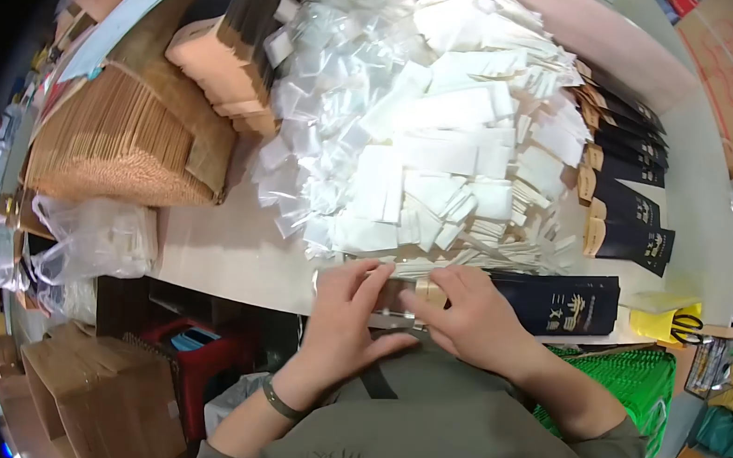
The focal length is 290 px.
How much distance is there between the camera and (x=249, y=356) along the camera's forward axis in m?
0.885

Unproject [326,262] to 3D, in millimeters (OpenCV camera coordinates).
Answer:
(-59, 48, 419)

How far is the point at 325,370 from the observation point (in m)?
0.275

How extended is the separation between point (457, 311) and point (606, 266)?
1.145ft

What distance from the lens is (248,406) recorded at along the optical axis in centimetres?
26.3

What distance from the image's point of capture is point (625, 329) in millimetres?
354

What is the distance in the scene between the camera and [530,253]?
35.7 centimetres

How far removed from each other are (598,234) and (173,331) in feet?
3.949

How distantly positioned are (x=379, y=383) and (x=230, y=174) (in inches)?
16.11

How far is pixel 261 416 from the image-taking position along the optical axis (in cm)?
25.0

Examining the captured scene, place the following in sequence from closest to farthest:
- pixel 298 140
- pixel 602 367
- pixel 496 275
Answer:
pixel 496 275 → pixel 298 140 → pixel 602 367

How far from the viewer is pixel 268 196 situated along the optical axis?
43.0 cm

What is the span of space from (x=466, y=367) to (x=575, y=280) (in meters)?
0.208

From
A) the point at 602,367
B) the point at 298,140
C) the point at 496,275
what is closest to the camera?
the point at 496,275

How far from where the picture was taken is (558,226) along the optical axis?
40.6 cm

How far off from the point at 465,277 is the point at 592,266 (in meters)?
0.298

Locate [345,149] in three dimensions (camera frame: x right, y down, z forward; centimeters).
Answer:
(-3.1, -11.1, 39.0)

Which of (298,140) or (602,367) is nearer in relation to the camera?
(298,140)

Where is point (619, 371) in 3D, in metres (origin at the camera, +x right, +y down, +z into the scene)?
(0.700, 0.388, 0.486)

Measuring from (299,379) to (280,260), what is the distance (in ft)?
0.643

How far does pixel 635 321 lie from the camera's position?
0.342m

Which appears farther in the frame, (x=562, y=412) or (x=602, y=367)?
(x=602, y=367)

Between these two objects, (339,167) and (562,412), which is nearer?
(562,412)
